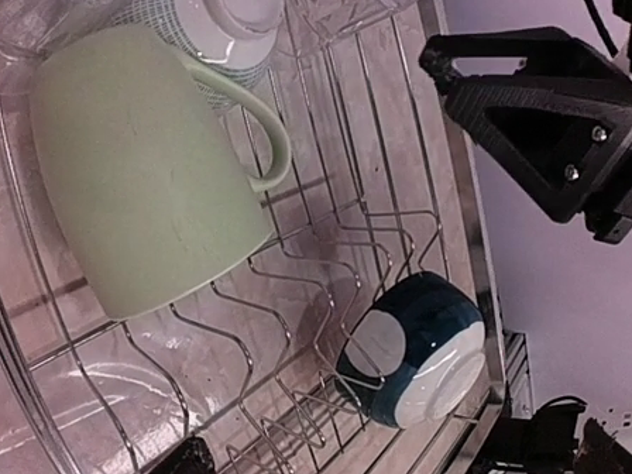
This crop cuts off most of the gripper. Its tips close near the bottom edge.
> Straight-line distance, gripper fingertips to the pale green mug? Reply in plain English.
Distance from the claw tips to the pale green mug is estimated at 14.0 cm.
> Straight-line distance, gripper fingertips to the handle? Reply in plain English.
Distance from the claw tips to the handle is estimated at 18.8 cm.
